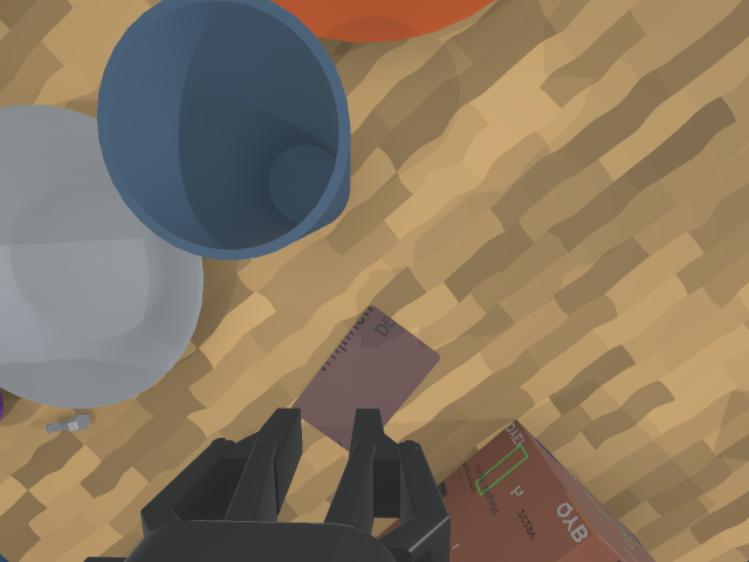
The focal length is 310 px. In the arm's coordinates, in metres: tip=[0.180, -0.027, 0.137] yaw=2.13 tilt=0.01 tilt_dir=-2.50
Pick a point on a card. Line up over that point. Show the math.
Card: at (365, 376)
Where the gripper would land: (347, 367)
Offset right in the image ≈ 0.012 m
Offset up in the image ≈ -0.005 m
Image right, in the arm's axes = (cos(yaw), sin(yaw)) = (cos(2.13), sin(2.13)) = (-0.531, 0.848)
Image up, in the arm's axes = (-sin(yaw), cos(yaw)) = (-0.848, -0.531)
Move = offset right × image right + offset up × image up = 0.012 × (-0.531, 0.848) + (-0.005) × (-0.848, -0.531) = (-0.002, 0.013) m
New position = tip + move = (0.180, -0.027) + (-0.002, 0.013) = (0.178, -0.014) m
Distance to move = √((-0.002)² + 0.013²) = 0.013 m
Already lined up (within 0.02 m)? 0.013 < 0.02, so yes
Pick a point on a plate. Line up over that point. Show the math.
Plate: at (82, 271)
Where the gripper would land: (347, 367)
Offset right in the image ≈ -0.155 m
Offset up in the image ≈ 0.061 m
Image right, in the arm's axes = (cos(yaw), sin(yaw)) = (cos(2.13), sin(2.13)) = (-0.531, 0.848)
Image up, in the arm's axes = (-sin(yaw), cos(yaw)) = (-0.848, -0.531)
Move = offset right × image right + offset up × image up = -0.155 × (-0.531, 0.848) + 0.061 × (-0.848, -0.531) = (0.031, -0.164) m
New position = tip + move = (0.180, -0.027) + (0.031, -0.164) = (0.211, -0.191) m
Distance to move = √(0.031² + (-0.164)²) = 0.167 m
Already lined up (within 0.02 m)? 0.167 ≥ 0.02, so no
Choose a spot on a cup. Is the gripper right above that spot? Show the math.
Cup: at (225, 127)
Where the gripper would land: (347, 367)
Offset right in the image ≈ -0.041 m
Offset up in the image ≈ 0.125 m
Image right, in the arm's axes = (cos(yaw), sin(yaw)) = (cos(2.13), sin(2.13)) = (-0.531, 0.848)
Image up, in the arm's axes = (-sin(yaw), cos(yaw)) = (-0.848, -0.531)
Move = offset right × image right + offset up × image up = -0.041 × (-0.531, 0.848) + 0.125 × (-0.848, -0.531) = (-0.084, -0.101) m
New position = tip + move = (0.180, -0.027) + (-0.084, -0.101) = (0.096, -0.128) m
Distance to move = √((-0.084)² + (-0.101)²) = 0.131 m
Lined up (within 0.02 m)? 0.131 ≥ 0.02, so no
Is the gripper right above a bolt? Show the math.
Bolt: at (71, 424)
Where the gripper would land: (347, 367)
Offset right in the image ≈ -0.171 m
Offset up in the image ≈ -0.034 m
Image right, in the arm's axes = (cos(yaw), sin(yaw)) = (cos(2.13), sin(2.13)) = (-0.531, 0.848)
Image up, in the arm's axes = (-sin(yaw), cos(yaw)) = (-0.848, -0.531)
Move = offset right × image right + offset up × image up = -0.171 × (-0.531, 0.848) + (-0.034) × (-0.848, -0.531) = (0.120, -0.127) m
New position = tip + move = (0.180, -0.027) + (0.120, -0.127) = (0.300, -0.154) m
Distance to move = √(0.120² + (-0.127)²) = 0.175 m
Lined up (within 0.02 m)? 0.175 ≥ 0.02, so no
